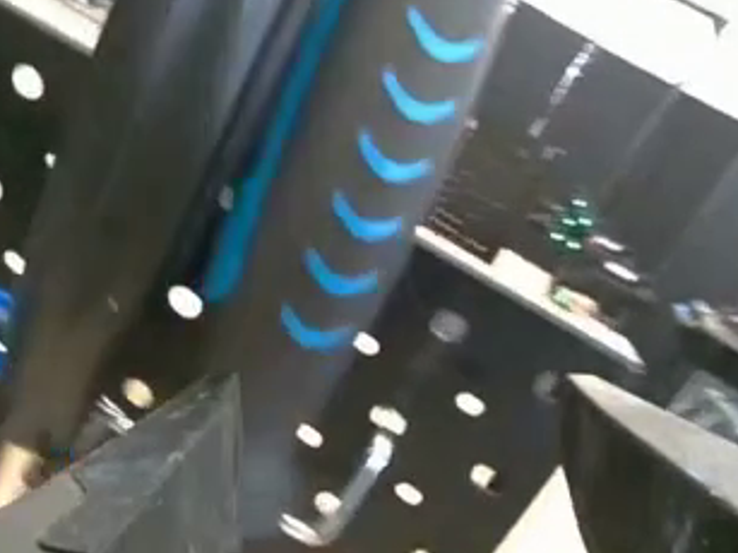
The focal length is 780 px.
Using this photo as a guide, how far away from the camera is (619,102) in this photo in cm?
281.0

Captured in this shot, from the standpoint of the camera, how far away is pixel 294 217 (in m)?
0.12

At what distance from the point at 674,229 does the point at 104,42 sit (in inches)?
114.78

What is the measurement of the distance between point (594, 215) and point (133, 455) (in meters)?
2.91

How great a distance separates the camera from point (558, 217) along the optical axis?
2.79 metres

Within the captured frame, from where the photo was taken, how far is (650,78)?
2.79 metres

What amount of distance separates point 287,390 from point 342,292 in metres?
0.02

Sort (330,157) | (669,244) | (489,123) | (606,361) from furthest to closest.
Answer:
(669,244) > (489,123) > (606,361) > (330,157)

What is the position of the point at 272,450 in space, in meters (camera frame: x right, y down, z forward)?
(-0.017, 0.031, 0.139)

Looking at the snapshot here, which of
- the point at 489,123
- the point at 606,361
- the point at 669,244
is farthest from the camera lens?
the point at 669,244

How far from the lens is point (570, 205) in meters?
2.81

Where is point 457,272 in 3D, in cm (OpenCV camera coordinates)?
(1.8, -0.1, 16.2)

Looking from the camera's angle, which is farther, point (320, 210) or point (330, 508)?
point (330, 508)

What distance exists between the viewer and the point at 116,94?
11.9 cm

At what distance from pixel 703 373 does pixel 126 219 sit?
2.85 metres

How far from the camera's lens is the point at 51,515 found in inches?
2.49

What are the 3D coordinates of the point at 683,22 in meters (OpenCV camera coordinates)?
(1.150, -0.932, 2.900)

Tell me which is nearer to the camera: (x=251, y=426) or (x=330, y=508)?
(x=251, y=426)

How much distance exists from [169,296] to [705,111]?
9.582ft

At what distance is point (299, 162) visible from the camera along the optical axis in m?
0.12

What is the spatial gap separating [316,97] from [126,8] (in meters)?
0.03

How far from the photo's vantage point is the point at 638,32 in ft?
9.65
